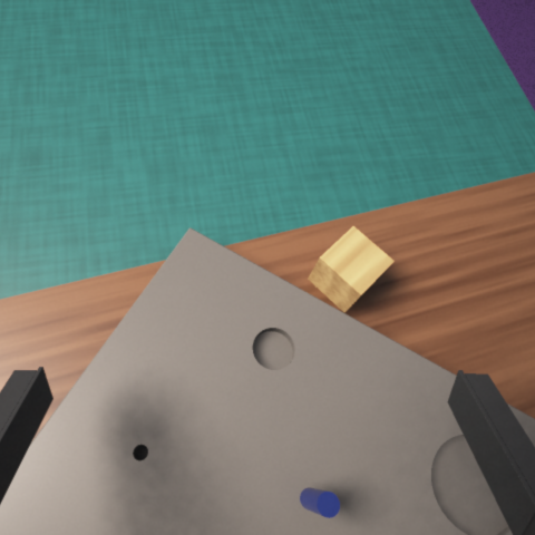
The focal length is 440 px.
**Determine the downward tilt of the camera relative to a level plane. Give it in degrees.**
Roughly 64 degrees

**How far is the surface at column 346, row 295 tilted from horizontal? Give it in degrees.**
Roughly 90 degrees

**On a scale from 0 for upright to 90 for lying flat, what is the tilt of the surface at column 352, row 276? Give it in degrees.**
Roughly 89 degrees

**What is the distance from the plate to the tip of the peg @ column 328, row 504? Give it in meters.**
Roughly 0.02 meters

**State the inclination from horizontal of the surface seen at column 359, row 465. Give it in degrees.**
Roughly 0 degrees

